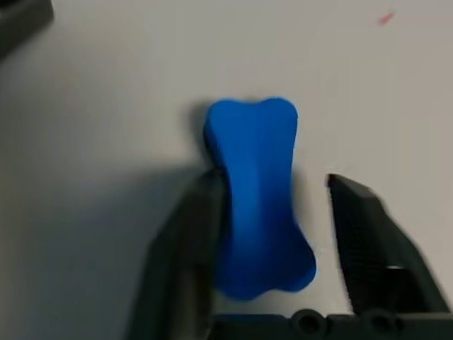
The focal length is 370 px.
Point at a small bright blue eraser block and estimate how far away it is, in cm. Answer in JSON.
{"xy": [265, 253], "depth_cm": 11.2}
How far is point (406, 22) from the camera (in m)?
0.153
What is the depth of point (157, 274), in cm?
6.9
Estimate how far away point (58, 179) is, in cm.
12.7
